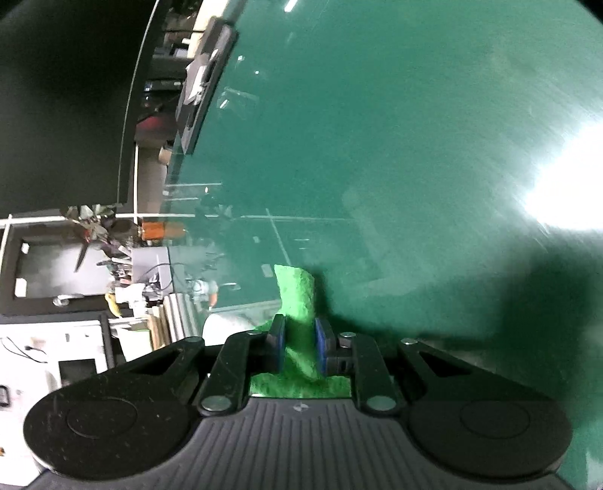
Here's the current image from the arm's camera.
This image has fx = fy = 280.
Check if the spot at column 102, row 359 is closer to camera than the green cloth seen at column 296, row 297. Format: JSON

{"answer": false}

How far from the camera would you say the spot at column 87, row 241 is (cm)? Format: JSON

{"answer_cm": 61.1}

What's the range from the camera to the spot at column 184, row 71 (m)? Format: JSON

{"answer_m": 0.388}

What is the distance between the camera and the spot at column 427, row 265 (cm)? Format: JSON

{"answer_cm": 11.6}

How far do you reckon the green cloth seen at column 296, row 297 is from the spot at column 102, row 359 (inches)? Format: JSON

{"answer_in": 39.0}

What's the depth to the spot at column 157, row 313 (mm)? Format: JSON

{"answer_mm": 526}

